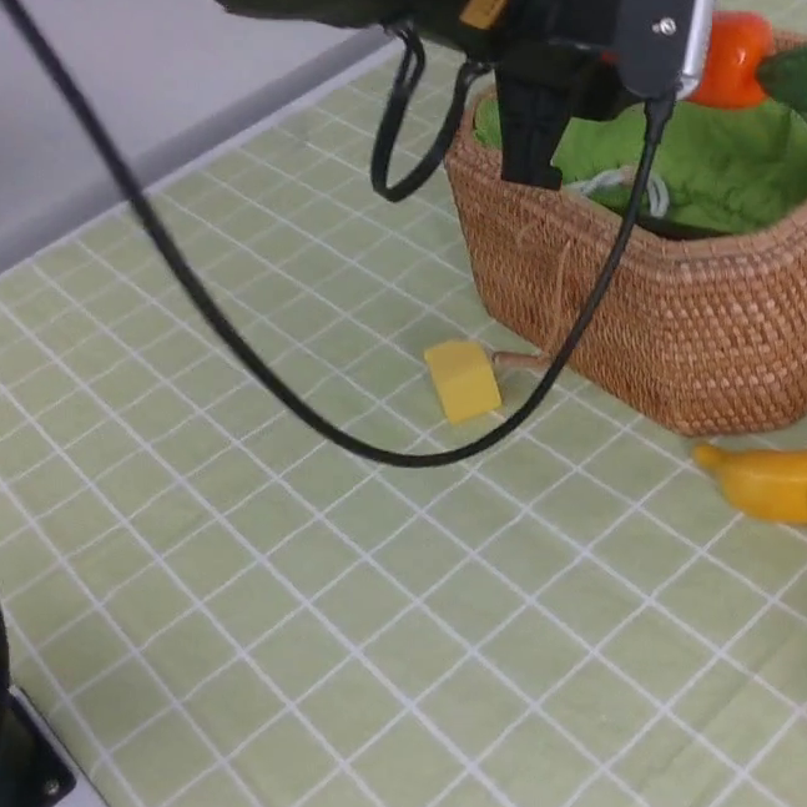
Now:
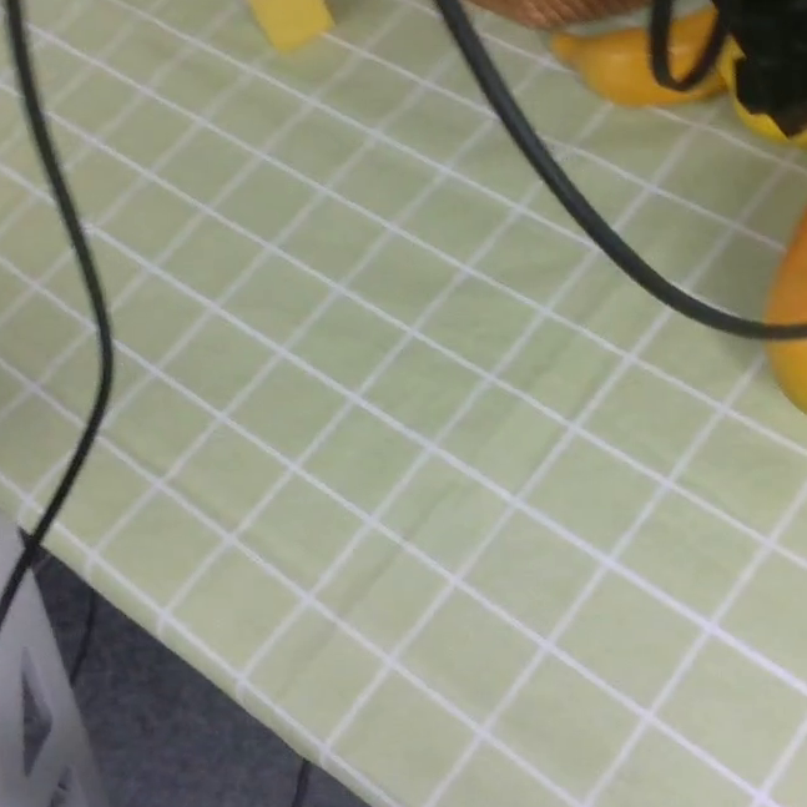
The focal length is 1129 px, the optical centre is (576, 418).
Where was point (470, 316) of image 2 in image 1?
[592, 700]
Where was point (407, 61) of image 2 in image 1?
[562, 446]
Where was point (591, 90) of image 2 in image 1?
[726, 499]
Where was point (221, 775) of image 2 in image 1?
out of view
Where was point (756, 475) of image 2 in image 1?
out of view
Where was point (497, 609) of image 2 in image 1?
out of view
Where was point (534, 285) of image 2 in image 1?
[656, 679]
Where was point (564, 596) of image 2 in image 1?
out of view
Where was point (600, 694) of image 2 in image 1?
out of view
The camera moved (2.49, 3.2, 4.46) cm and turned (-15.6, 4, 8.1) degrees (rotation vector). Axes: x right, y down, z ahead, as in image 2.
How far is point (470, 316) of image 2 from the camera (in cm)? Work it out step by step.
In image 1: (592, 700)
Lens distortion: small
Without the rotation = (592, 700) rotated by (15.6, -4, -8.1) degrees = (531, 389)
Disparity in y = 389 - 316 = 73 px
Pixels from centre = 389 - 418 = -29 px
Depth = (focal length * move down - pixels from centre * move ahead) / disparity = (1129 * 3.2 - (-29) * 4.46) / 73 = (3612.8 - (-129.34)) / 73 = 3742.14 / 73 = 51.3 cm
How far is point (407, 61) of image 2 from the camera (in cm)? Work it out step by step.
In image 1: (562, 446)
Lens distortion: small
Without the rotation = (562, 446) rotated by (15.6, -4, -8.1) degrees = (463, 141)
Disparity in y = 141 - 61 = 80 px
Pixels from centre = 141 - 418 = -277 px
Depth = (focal length * move down - pixels from centre * move ahead) / disparity = (1129 * 3.2 - (-277) * 4.46) / 80 = (3612.8 - (-1235.42)) / 80 = 4848.22 / 80 = 60.6 cm
